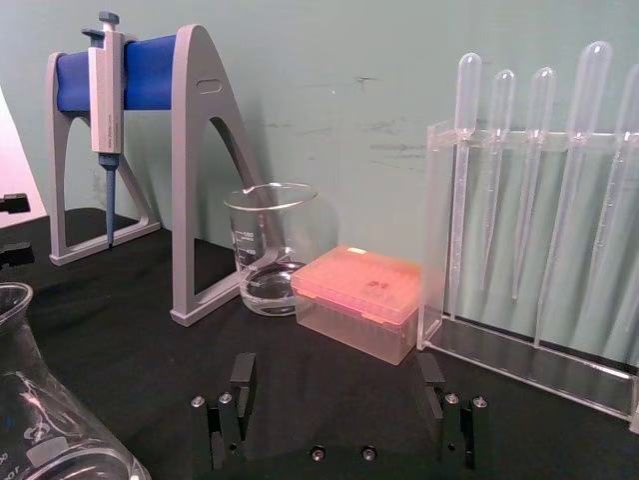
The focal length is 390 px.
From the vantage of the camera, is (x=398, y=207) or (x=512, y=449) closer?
(x=512, y=449)

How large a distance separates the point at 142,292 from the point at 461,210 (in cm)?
36.1

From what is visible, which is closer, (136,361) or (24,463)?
(24,463)

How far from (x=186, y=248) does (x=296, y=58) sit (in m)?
0.22

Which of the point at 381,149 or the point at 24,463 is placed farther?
the point at 381,149

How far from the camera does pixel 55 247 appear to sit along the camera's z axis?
54.0 cm

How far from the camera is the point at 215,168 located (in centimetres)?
52.9

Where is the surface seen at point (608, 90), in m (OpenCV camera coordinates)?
(0.190, -0.098, 0.254)

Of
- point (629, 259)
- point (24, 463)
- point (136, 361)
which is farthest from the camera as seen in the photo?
point (136, 361)

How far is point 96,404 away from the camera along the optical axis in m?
0.30

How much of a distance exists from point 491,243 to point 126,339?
1.138 feet

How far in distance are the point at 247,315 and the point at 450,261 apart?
20.7 cm

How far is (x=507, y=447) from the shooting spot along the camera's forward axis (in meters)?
0.25

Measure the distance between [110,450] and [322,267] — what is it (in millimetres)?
219

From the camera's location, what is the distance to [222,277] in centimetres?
48.1

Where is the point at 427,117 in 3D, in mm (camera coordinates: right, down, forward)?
(94, -104, 334)

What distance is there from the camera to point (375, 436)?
0.26 metres

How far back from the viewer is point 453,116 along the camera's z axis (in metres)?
0.32

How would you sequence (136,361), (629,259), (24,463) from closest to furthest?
(24,463)
(629,259)
(136,361)

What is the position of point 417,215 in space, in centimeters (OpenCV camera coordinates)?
(9.6, -2.4, 37.3)

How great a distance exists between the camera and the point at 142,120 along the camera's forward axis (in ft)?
1.95

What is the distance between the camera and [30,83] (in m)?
0.78

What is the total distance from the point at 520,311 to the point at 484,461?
249 millimetres
